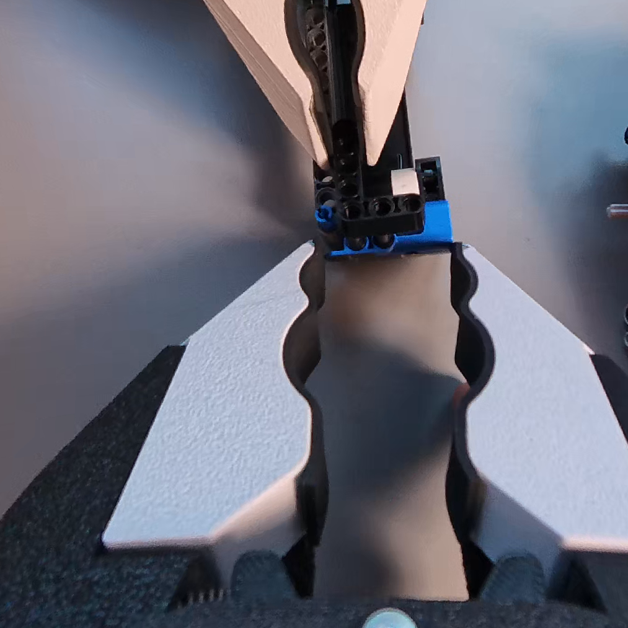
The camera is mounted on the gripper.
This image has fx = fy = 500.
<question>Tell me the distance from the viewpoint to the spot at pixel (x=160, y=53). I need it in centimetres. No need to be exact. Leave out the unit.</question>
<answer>19</answer>
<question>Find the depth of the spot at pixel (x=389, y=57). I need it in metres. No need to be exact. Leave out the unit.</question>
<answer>0.12</answer>
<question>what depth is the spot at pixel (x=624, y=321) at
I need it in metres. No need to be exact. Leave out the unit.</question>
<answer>0.15</answer>
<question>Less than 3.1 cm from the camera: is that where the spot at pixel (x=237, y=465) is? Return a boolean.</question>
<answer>False</answer>
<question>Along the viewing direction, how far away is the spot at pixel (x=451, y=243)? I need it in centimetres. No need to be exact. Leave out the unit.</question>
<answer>14</answer>
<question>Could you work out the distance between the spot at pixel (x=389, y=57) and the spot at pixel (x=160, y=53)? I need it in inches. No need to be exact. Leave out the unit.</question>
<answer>4</answer>
